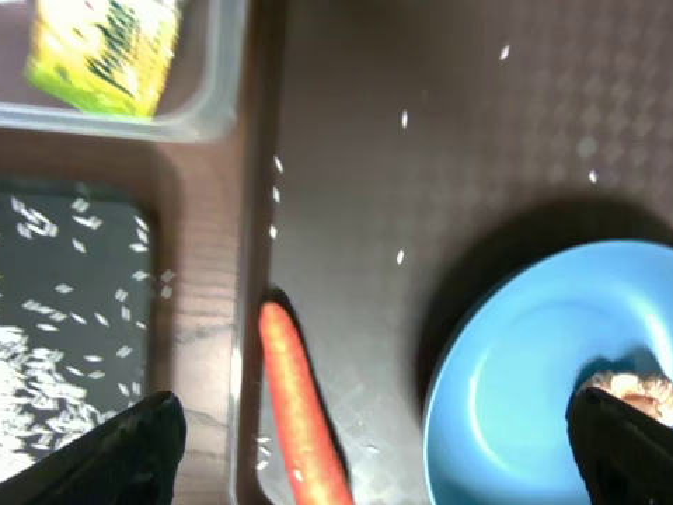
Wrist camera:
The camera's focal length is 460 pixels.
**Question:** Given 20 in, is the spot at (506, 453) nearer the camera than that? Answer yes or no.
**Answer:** Yes

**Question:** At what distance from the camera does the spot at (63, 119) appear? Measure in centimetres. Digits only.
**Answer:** 23.8

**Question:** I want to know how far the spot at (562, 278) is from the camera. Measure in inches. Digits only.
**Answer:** 9.6

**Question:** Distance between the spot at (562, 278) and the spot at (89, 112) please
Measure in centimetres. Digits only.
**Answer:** 26.3

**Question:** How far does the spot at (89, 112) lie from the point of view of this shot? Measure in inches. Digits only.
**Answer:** 9.3

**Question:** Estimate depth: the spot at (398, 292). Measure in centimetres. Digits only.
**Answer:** 25.9

